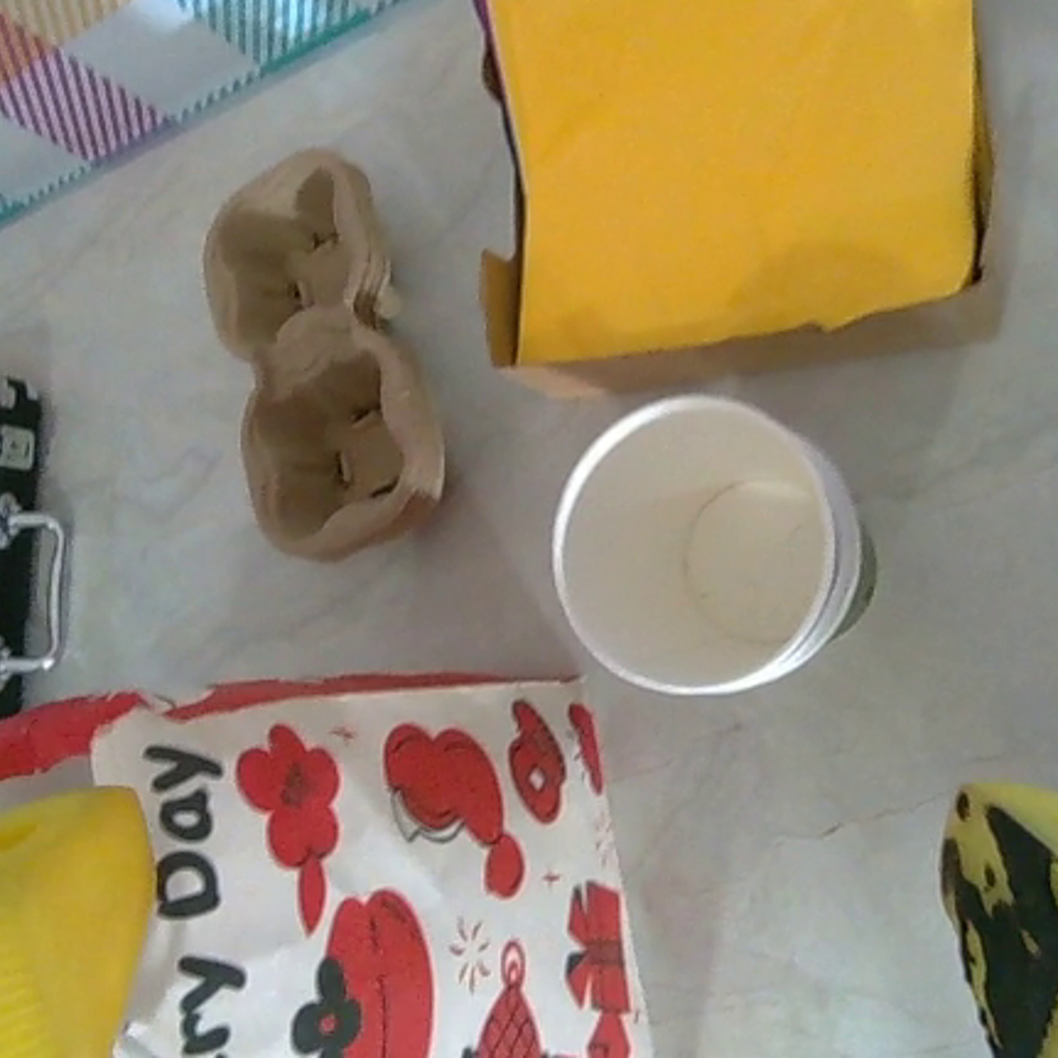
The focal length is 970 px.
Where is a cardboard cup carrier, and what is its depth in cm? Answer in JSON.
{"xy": [322, 362], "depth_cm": 48.4}
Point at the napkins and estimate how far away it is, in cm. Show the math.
Pixel: (737, 101)
Edges: (511, 133), (981, 99)
Apparent span = √((981 − 511)² + (133 − 99)²) = 471 px
Real span ≈ 20.8 cm
Distance from the camera = focal length × real span ÷ apparent span = 970 × 20.8 ÷ 471 = 42.8 cm
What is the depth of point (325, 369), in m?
0.484
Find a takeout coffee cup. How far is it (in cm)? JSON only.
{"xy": [705, 546], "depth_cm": 37.0}
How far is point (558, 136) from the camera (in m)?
0.457
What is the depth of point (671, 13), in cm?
42.4
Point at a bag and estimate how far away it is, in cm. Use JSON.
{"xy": [393, 860], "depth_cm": 29.0}
